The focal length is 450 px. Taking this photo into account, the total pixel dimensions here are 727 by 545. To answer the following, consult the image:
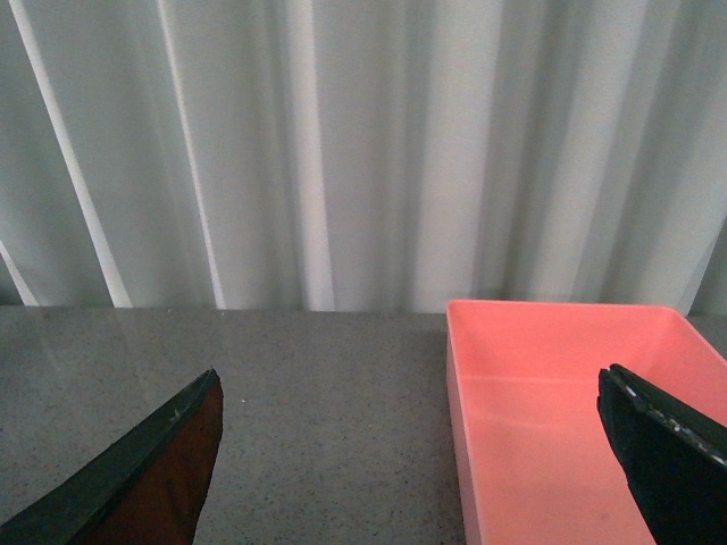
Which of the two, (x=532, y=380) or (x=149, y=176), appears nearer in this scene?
(x=532, y=380)

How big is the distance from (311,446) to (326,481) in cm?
4.4

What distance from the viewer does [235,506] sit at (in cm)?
39.9

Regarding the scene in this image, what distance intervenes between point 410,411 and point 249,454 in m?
0.174

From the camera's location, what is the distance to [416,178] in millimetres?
591

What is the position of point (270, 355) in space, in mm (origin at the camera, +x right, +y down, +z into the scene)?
(-120, 101, 584)

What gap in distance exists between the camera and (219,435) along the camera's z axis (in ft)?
0.320

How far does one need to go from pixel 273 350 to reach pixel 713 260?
60.5cm

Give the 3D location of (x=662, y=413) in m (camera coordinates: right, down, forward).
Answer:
(0.053, 0.024, 0.080)

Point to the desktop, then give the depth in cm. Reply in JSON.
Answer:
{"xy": [81, 363], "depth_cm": 57.2}

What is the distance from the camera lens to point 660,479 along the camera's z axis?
0.267 feet

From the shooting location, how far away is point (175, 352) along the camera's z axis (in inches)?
23.20

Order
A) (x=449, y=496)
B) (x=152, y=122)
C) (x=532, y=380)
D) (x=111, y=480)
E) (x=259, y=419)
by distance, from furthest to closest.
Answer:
(x=152, y=122)
(x=532, y=380)
(x=259, y=419)
(x=449, y=496)
(x=111, y=480)

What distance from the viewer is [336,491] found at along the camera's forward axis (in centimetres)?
41.3

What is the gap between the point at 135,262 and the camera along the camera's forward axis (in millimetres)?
660

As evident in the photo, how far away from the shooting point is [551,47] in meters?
0.509

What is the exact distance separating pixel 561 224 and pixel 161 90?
53.8cm

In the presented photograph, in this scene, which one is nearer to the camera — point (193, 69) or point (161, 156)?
point (193, 69)
